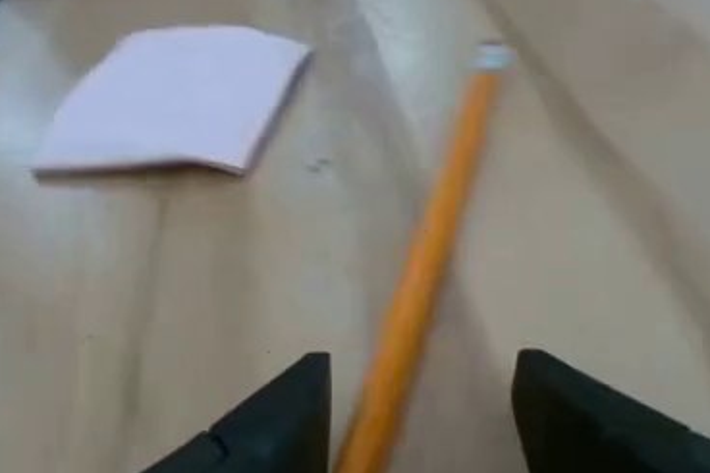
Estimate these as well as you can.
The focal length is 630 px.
distance gripper fingertips→the pencil at (411, 315) in cm?
1.8 cm

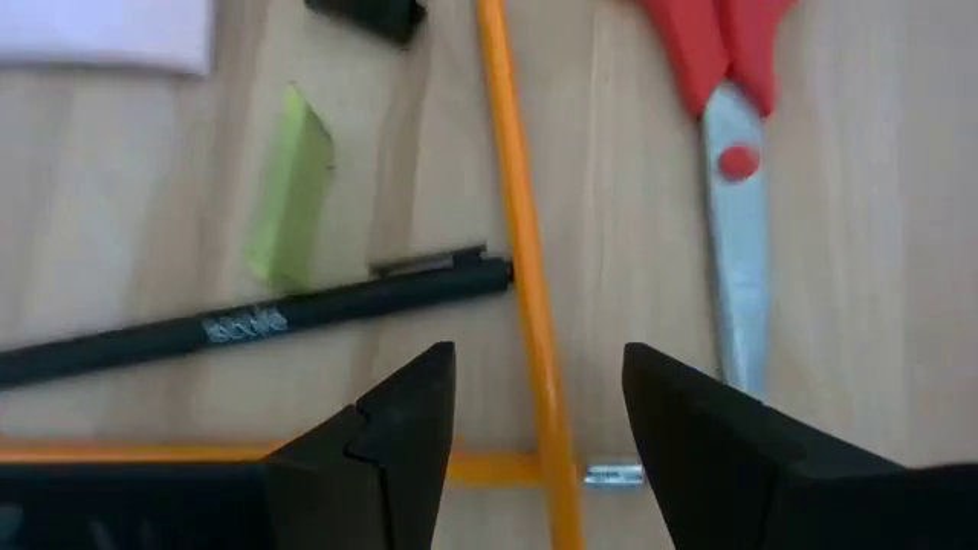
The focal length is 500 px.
distance gripper fingertips→the red-handled scissors at (731, 138) in cm?
8.4 cm

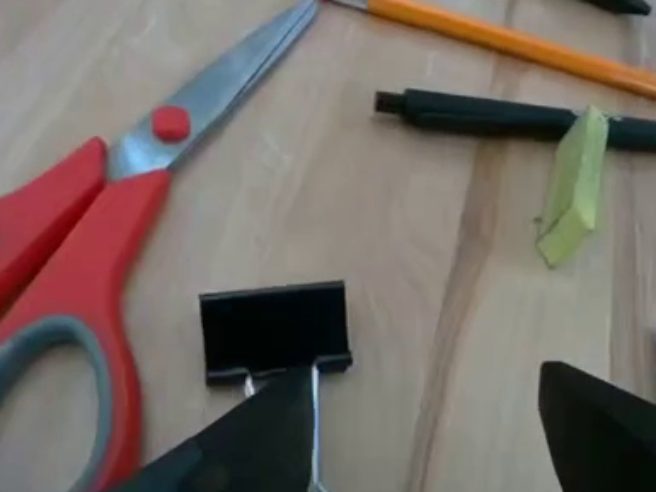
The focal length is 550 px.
distance gripper fingertips→the black binder clip at (275, 334) in cm?
3.8 cm

